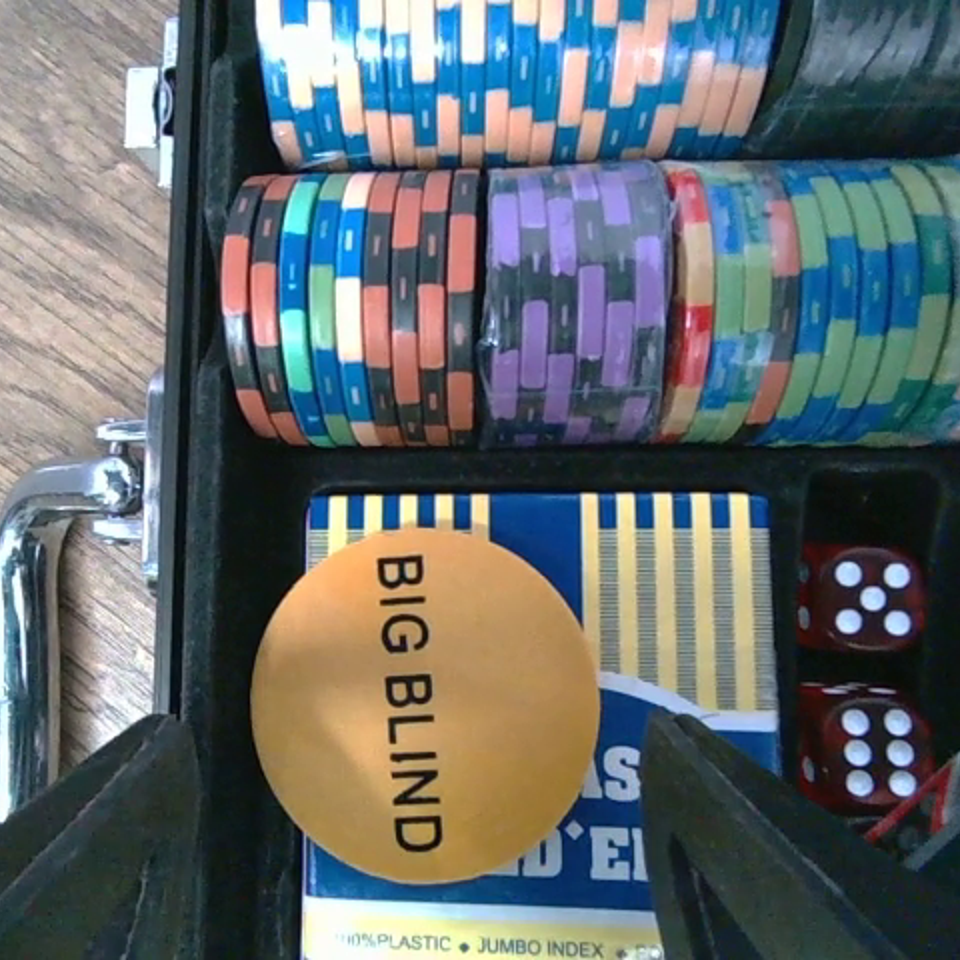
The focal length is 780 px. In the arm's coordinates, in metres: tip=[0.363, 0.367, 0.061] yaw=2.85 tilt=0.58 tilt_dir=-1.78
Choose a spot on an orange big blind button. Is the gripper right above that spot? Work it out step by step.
Orange big blind button: pixel (429, 685)
Going straight down, the gripper lands at: (421, 744)
Offset right in the image ≈ 0.001 m
Offset up in the image ≈ 0.008 m
Image right, in the arm's axes = (cos(yaw), sin(yaw)) = (cos(2.85), sin(2.85)) = (-0.958, 0.287)
Image up, in the arm's axes = (-sin(yaw), cos(yaw)) = (-0.287, -0.958)
Move = offset right × image right + offset up × image up = 0.001 × (-0.958, 0.287) + 0.008 × (-0.287, -0.958) = (-0.003, -0.007) m
Goal = tip + move = (0.363, 0.367) + (-0.003, -0.007) = (0.360, 0.360) m
Distance to move = √((-0.003)² + (-0.007)²) = 0.008 m
Lined up (within 0.02 m)? 0.008 < 0.02, so yes
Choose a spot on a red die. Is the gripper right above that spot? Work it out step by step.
Red die: pixel (863, 601)
Going straight down, the gripper lands at: (421, 744)
Offset right in the image ≈ 0.064 m
Offset up in the image ≈ 0.018 m
Image right, in the arm's axes = (cos(yaw), sin(yaw)) = (cos(2.85), sin(2.85)) = (-0.958, 0.287)
Image up, in the arm's axes = (-sin(yaw), cos(yaw)) = (-0.287, -0.958)
Move = offset right × image right + offset up × image up = 0.064 × (-0.958, 0.287) + 0.018 × (-0.287, -0.958) = (-0.066, 0.001) m
Goal = tip + move = (0.363, 0.367) + (-0.066, 0.001) = (0.297, 0.368) m
Distance to move = √((-0.066)² + 0.001²) = 0.066 m
Lined up (within 0.02 m)? 0.066 ≥ 0.02, so no
